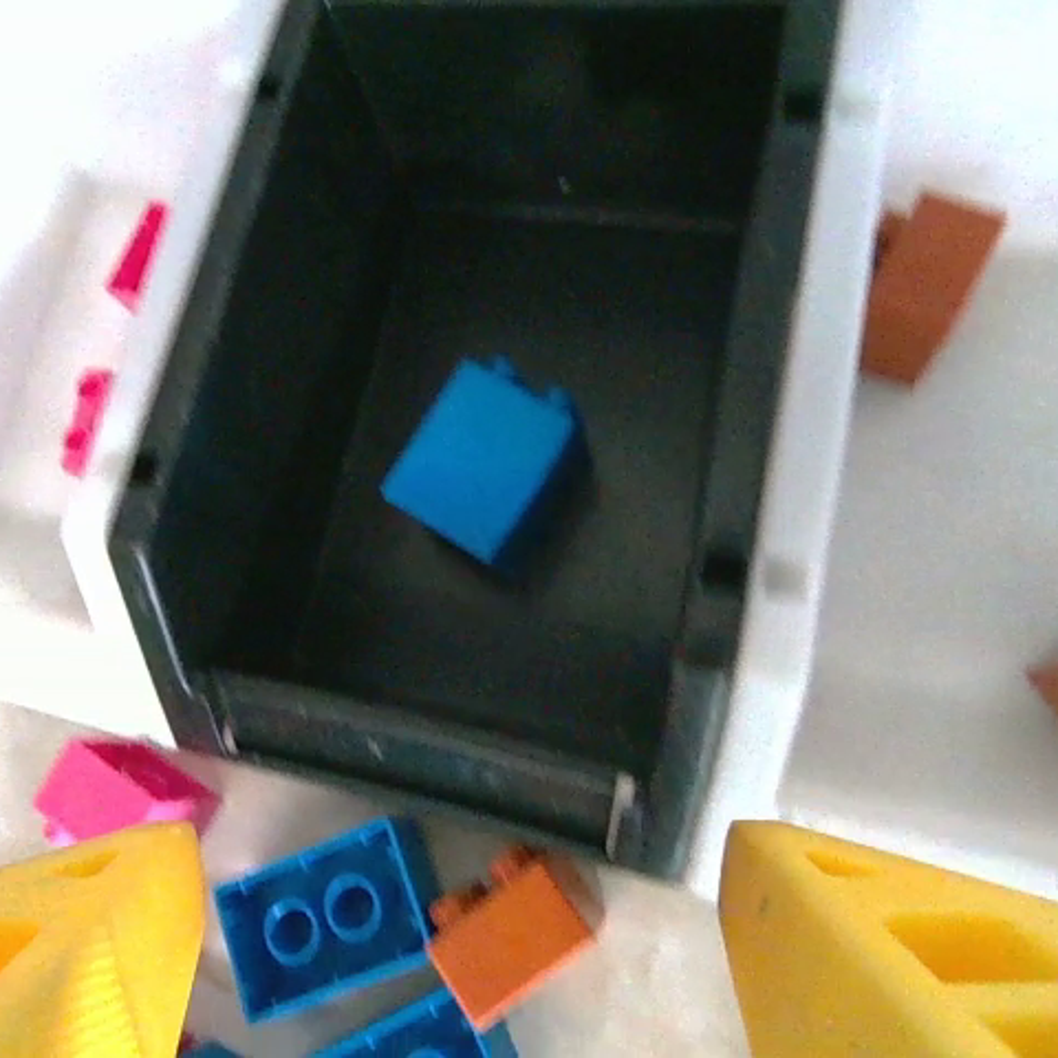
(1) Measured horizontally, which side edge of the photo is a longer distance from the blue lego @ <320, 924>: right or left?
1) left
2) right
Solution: 2
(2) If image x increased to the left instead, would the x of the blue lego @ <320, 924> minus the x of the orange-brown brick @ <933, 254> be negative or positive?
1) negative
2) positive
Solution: 2
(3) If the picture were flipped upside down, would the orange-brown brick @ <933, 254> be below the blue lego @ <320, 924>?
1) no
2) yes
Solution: 2
